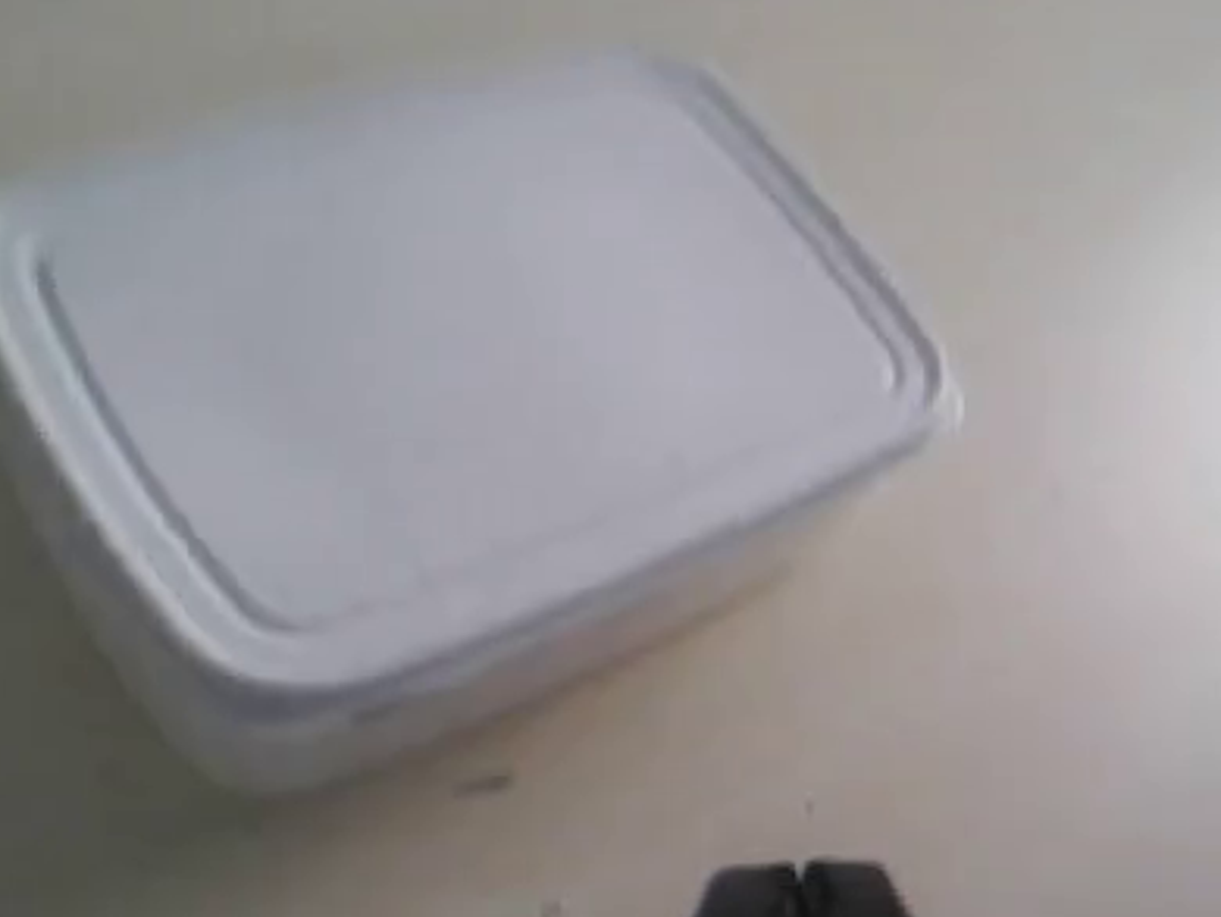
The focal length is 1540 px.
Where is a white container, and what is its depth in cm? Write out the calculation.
Position in the image: (433, 389)
Edges: (345, 99), (587, 673)
Apparent size = √((587 - 345)² + (673 - 99)²) = 623 px
Physical size ≈ 13.6 cm
Depth = focal length · physical size / apparent size = 1540 · 13.6 / 623 = 33.6 cm
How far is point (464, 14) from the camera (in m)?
0.46
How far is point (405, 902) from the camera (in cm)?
31.3
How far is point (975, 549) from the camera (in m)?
0.41
